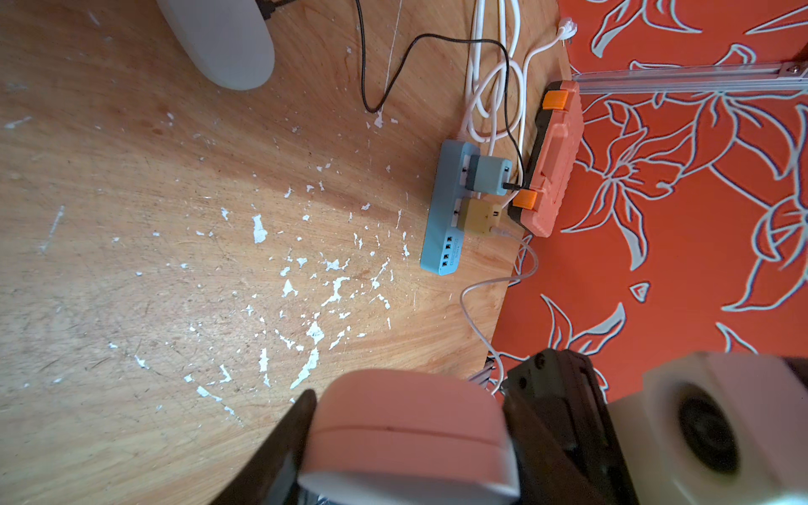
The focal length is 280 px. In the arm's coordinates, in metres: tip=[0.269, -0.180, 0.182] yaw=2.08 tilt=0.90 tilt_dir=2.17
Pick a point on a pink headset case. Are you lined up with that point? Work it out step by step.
Pink headset case: at (406, 432)
Going straight down, the gripper lands at: (217, 261)
Offset right in the image ≈ -0.019 m (as if seen from straight overhead; perspective puts the point's pixel right of the landing spot)
Offset up in the image ≈ 0.020 m (as if seen from straight overhead; perspective puts the point's pixel below the landing spot)
Image right, in the arm's axes = (cos(yaw), sin(yaw)) = (cos(2.08), sin(2.08)) = (-0.487, 0.873)
Image up, in the arm's axes = (-sin(yaw), cos(yaw)) = (-0.873, -0.487)
Move = offset right · image right + offset up · image up = -0.019 · (-0.487, 0.873) + 0.020 · (-0.873, -0.487) = (-0.008, -0.026) m
Target = tip + move = (0.269, -0.180) + (-0.008, -0.026) = (0.261, -0.206) m
Length of the move = √((-0.008)² + (-0.026)²) = 0.027 m
Lined up (within 0.02 m)? 0.027 ≥ 0.02, so no
